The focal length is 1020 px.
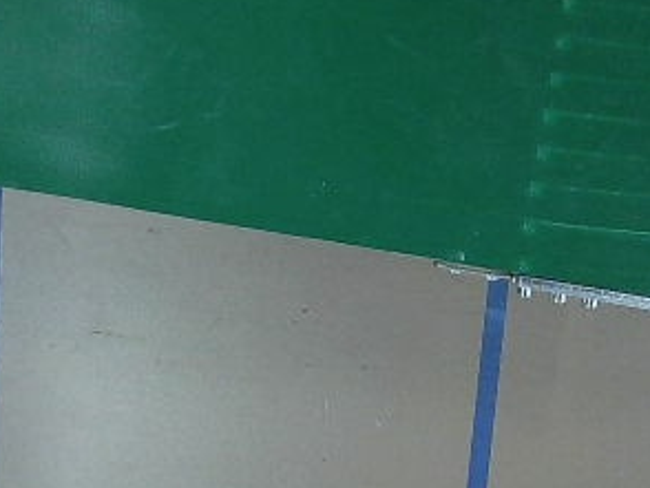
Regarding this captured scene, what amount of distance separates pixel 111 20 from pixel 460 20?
140 mm

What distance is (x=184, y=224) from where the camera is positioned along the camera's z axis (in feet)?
1.63

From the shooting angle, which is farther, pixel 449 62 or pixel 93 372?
pixel 93 372

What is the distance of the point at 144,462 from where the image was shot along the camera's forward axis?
0.51 meters

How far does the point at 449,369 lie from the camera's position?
49.6cm

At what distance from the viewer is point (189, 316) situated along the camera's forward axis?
501mm

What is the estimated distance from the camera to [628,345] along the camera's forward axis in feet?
1.60

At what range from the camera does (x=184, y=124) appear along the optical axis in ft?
1.38

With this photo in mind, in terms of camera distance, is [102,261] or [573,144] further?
[102,261]

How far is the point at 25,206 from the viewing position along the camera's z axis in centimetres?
50.1

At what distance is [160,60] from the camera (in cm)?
42.1

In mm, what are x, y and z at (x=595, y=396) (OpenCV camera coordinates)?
(133, 75, 493)

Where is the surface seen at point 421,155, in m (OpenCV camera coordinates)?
(0.039, -0.036, 0.417)

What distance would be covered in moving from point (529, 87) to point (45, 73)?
0.20 meters

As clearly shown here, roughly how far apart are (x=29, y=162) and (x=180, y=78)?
0.07 m

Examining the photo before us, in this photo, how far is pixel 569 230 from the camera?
0.42 m

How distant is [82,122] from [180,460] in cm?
18.0

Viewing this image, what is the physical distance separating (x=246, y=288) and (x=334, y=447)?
3.55 inches

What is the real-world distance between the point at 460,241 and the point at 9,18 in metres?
0.20

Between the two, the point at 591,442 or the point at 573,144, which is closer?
the point at 573,144

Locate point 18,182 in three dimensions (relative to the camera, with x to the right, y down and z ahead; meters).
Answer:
(-0.123, -0.025, 0.427)
